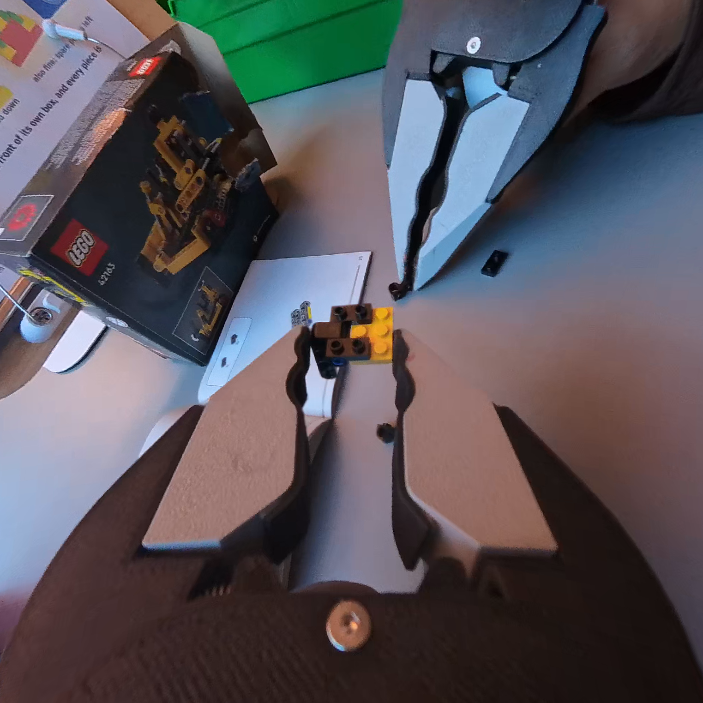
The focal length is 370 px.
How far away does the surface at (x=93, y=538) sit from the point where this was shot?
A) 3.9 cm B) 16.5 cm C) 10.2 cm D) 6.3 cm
D
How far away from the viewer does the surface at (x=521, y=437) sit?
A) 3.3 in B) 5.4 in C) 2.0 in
A
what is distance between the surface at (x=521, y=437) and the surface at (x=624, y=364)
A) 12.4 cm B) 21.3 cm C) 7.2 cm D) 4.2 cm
A
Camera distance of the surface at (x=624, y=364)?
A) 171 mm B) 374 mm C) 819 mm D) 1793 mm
A
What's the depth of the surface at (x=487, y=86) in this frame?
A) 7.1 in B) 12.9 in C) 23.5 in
A
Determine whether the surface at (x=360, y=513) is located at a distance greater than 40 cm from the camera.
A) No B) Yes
A
